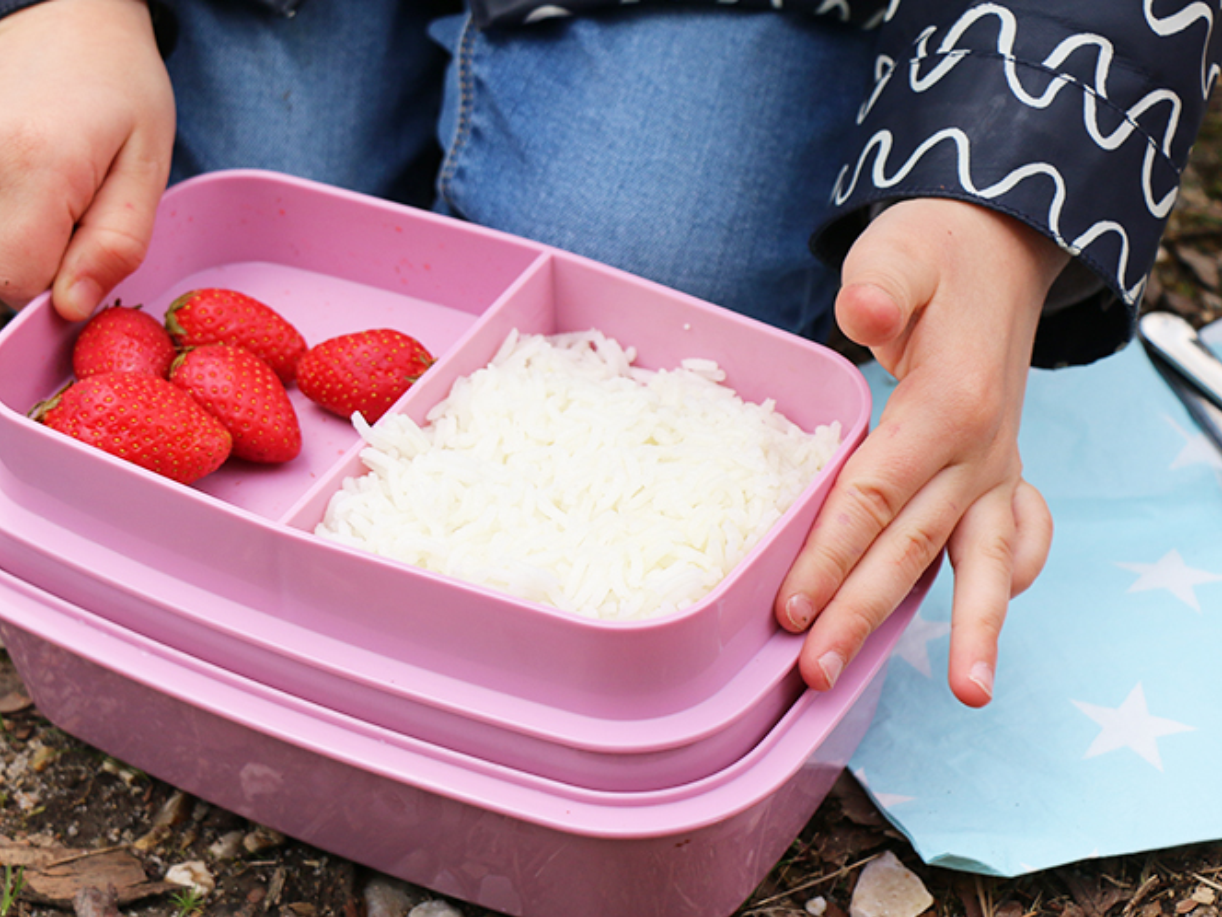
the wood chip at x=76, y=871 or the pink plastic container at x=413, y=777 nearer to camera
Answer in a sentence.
Between the wood chip at x=76, y=871 and the pink plastic container at x=413, y=777, the lens is nearest to the pink plastic container.

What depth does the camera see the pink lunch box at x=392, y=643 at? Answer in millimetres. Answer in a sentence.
From the lens, the pink lunch box at x=392, y=643 is about 365 millimetres away.

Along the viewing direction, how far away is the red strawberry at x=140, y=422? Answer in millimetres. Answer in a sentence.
From the viewpoint of this photo, the red strawberry at x=140, y=422 is 388 millimetres away.

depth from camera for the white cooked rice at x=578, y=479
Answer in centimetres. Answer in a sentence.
From the lens, the white cooked rice at x=578, y=479 is about 39.3 centimetres away.

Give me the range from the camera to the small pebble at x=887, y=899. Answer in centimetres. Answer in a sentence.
Relative to the camera, the small pebble at x=887, y=899 sits at a depth of 41.6 centimetres.

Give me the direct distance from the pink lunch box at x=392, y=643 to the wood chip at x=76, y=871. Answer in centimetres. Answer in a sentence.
Between the pink lunch box at x=392, y=643 and the wood chip at x=76, y=871, the distance is 10.8 centimetres.

